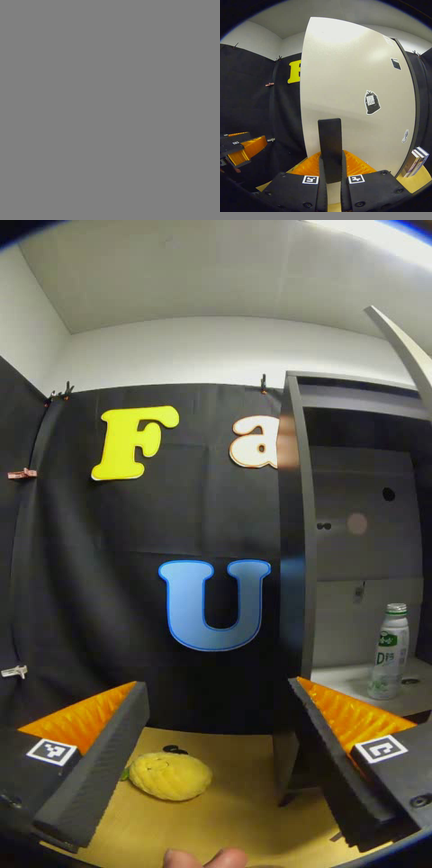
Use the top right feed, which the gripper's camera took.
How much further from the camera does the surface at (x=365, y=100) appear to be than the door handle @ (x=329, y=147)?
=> ~4.2 centimetres
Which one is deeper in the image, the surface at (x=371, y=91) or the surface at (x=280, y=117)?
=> the surface at (x=280, y=117)
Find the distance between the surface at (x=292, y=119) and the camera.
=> ~77.9 centimetres
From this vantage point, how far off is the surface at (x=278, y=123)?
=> ~78.2 centimetres
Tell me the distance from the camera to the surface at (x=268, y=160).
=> ~77.1 centimetres
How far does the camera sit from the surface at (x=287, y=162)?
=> ~76.5 centimetres
